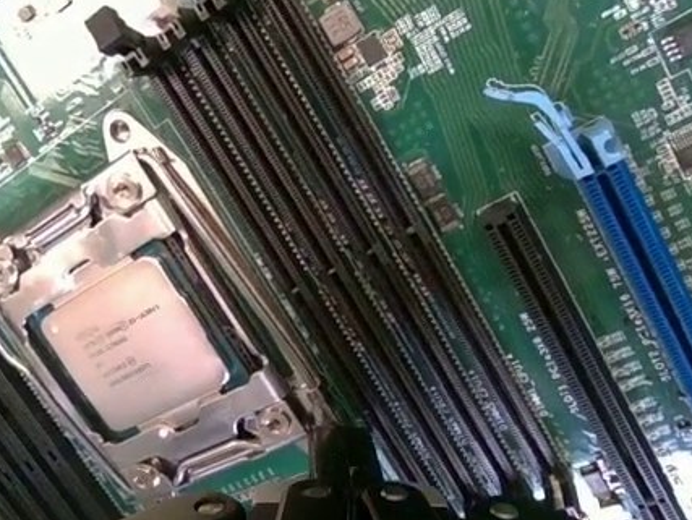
Which one is closer to the lens, the green motherboard at (454, 89) or the point at (221, 449), in this image?
Answer: The green motherboard at (454, 89)
please estimate depth for the point at (613, 486)
No need to be exact.
Answer: 6 inches
Is the point at (441, 242) in excess of 4 inches from the lens? Yes or no?
Answer: Yes
How far from the green motherboard at (454, 89) is the point at (221, 449)? No need to be exact.
Answer: 4 inches
Is the point at (580, 421) less than 4 inches away from where the picture was taken? Yes or no?
Answer: No
The point at (666, 315) is how far from the camera? No need to be exact.
Answer: 5 inches
What depth would a depth sensor at the camera report for the point at (480, 98)? No need to be exact.
Answer: 5 inches
Camera distance of the point at (153, 255)? No need to be exact.
Answer: 6 inches
